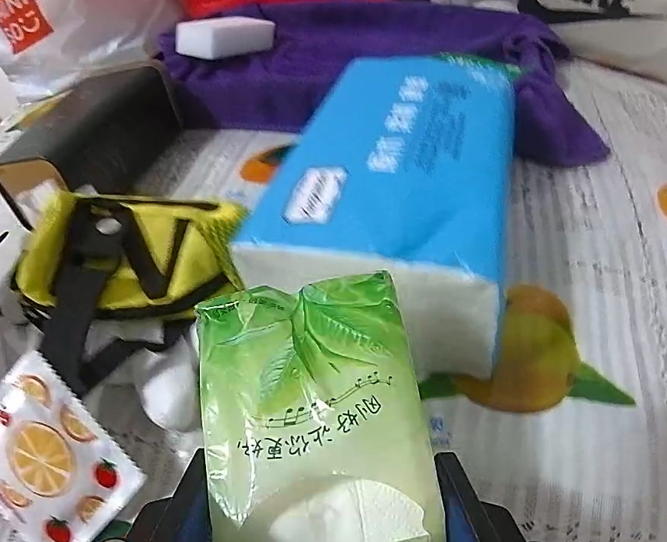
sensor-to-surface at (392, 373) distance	102 mm
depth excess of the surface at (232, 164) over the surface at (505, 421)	139 mm
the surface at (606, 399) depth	150 mm
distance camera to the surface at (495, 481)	137 mm
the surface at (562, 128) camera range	243 mm
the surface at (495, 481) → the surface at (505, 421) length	23 mm
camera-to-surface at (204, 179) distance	284 mm
